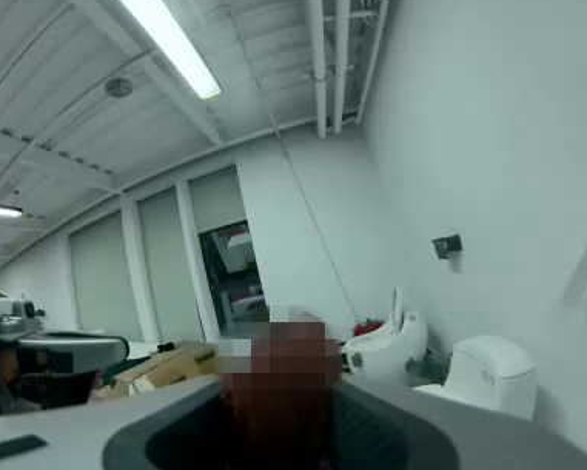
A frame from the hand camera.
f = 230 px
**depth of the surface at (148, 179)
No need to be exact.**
Its depth is about 298 cm.

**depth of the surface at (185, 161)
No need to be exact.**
Its depth is about 273 cm.

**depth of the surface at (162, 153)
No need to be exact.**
Its depth is about 270 cm.

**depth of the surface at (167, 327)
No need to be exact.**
Its depth is about 269 cm.

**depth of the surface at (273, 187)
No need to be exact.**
Its depth is about 267 cm.

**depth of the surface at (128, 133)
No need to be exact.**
Its depth is about 215 cm.

